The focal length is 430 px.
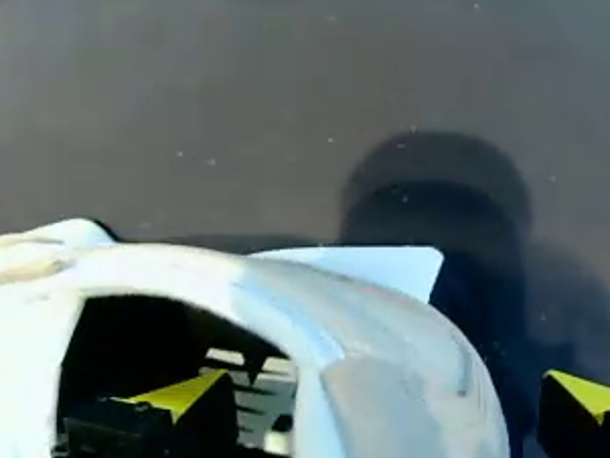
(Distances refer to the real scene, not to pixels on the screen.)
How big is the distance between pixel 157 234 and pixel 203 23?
0.099 metres

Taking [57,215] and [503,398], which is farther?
[57,215]

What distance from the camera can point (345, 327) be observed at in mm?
69

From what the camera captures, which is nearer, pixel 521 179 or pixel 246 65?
pixel 521 179

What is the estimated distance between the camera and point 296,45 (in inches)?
6.68

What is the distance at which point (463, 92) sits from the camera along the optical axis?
150 millimetres

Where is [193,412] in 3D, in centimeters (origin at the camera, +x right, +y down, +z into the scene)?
(-2.5, 3.8, 8.3)

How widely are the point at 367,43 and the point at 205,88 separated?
0.072 m

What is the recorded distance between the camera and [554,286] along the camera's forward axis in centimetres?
13.6

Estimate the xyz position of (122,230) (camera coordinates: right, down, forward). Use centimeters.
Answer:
(-8.3, 0.1, 18.3)

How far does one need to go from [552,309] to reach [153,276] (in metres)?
0.132

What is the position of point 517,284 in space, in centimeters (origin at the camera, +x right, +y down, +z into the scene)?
(7.5, 2.1, 13.9)

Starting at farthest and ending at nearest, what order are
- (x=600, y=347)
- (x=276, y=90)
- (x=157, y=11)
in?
(x=157, y=11), (x=276, y=90), (x=600, y=347)

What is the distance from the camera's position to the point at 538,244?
0.139m

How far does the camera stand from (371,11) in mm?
163

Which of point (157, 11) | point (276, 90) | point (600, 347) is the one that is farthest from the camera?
point (157, 11)

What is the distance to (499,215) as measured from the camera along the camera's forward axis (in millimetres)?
143

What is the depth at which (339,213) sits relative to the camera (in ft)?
0.519

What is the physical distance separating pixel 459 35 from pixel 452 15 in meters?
0.010

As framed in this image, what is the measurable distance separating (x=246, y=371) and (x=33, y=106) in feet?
0.675

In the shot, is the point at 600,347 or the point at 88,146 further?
the point at 88,146

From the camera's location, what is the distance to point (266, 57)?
17.3cm

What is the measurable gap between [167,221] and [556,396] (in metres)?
0.156
